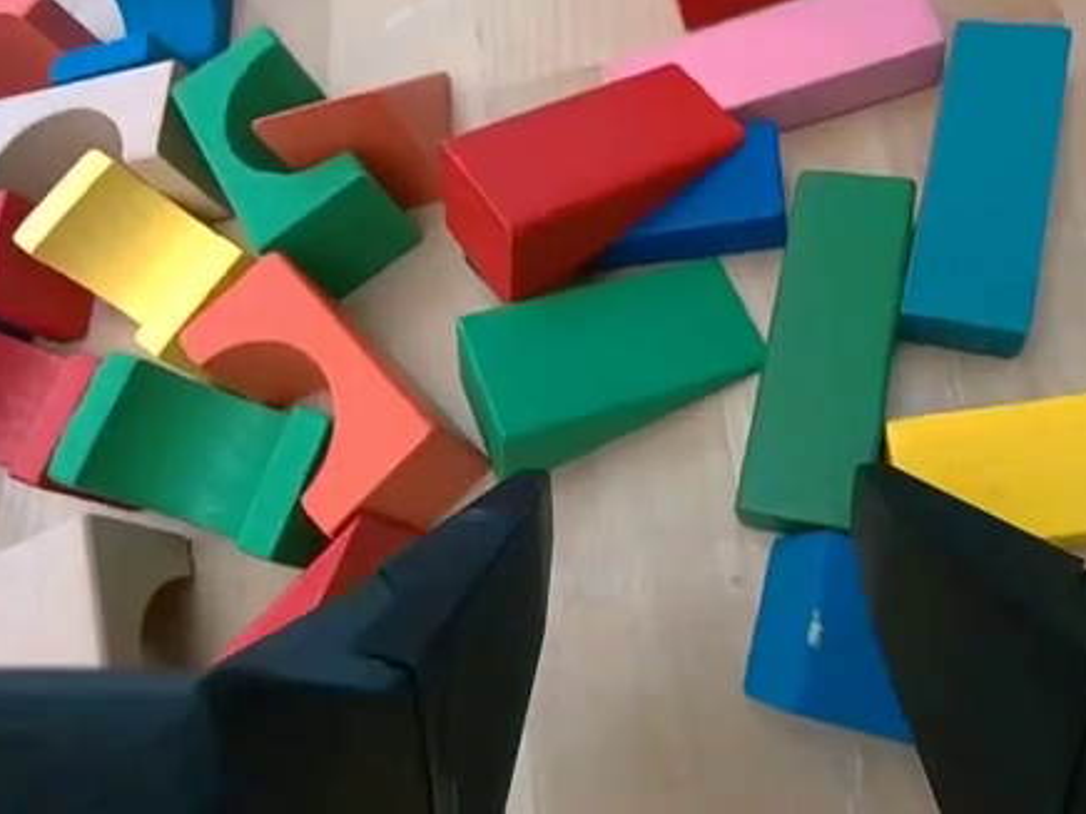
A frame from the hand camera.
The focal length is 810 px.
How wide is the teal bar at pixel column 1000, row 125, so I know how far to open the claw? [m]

0.02 meters

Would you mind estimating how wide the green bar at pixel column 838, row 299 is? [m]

0.02 meters

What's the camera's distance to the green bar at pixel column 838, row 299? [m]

0.16 meters

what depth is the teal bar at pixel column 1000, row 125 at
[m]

0.17 meters

